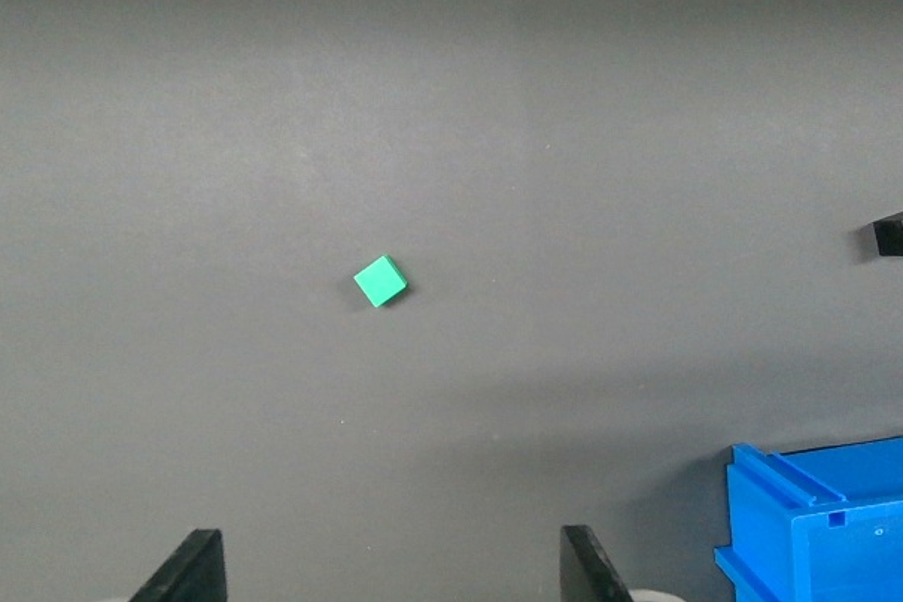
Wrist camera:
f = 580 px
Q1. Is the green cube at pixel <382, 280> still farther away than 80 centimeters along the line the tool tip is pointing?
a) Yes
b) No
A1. b

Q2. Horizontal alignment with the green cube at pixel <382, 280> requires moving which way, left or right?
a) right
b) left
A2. b

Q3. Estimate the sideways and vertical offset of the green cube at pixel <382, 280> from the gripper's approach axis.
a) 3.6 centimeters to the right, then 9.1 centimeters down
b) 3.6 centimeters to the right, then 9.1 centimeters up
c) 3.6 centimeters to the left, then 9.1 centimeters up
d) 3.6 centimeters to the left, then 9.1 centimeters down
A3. c

